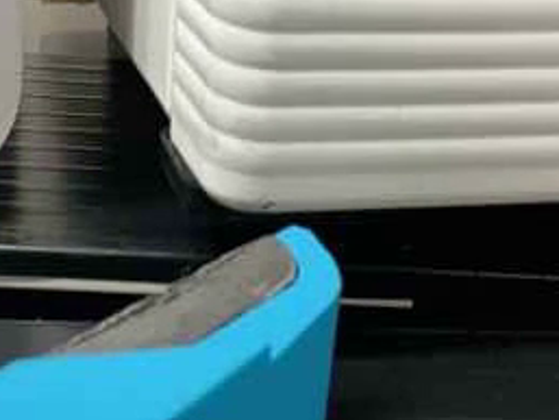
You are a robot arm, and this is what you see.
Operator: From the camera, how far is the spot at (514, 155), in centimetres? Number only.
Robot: 26.7
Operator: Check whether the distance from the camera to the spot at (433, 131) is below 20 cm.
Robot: no
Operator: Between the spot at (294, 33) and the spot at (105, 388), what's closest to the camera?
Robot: spot at (105, 388)
